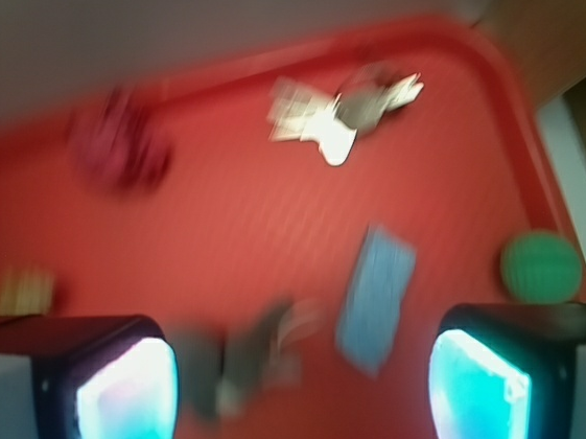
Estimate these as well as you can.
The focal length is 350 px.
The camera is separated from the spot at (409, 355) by 8 in.
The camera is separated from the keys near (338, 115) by 9 in.
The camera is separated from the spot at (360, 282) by 8 in.
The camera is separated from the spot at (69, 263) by 8 in.
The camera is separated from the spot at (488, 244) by 8 in.
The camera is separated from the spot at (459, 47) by 9 in.
